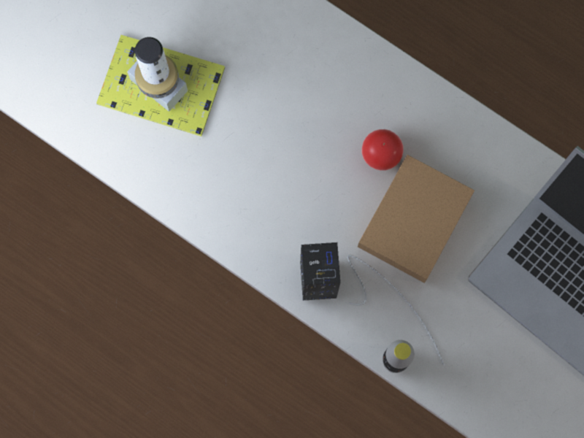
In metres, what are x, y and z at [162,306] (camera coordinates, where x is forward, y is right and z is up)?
(3.326, -0.330, -0.224)

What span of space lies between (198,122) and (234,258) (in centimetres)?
28.7

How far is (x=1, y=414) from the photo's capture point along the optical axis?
3269 millimetres

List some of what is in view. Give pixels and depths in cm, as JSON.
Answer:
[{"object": "box", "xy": [415, 218], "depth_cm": 255.5}, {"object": "can", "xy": [152, 60], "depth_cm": 242.6}]

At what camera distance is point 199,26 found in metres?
2.69

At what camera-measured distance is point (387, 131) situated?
2575mm

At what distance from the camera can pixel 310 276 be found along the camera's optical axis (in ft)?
7.81

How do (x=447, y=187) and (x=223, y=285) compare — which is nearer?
(x=447, y=187)

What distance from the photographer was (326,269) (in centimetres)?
238.3

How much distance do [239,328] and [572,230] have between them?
1033mm

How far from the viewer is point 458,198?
2563 millimetres

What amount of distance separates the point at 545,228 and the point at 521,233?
49 millimetres

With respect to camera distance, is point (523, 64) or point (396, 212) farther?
point (523, 64)

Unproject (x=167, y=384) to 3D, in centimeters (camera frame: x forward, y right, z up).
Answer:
(328.6, -31.4, -41.7)

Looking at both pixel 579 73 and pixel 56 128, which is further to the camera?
pixel 579 73

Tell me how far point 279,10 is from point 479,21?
37.60 inches

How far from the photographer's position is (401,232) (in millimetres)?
2549

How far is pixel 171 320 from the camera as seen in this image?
10.889 feet
